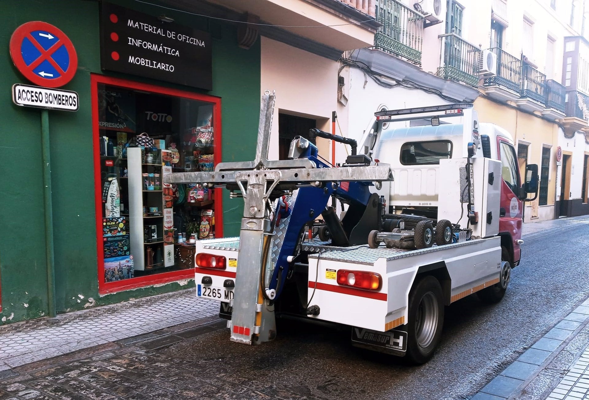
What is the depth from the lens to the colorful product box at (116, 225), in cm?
627.0
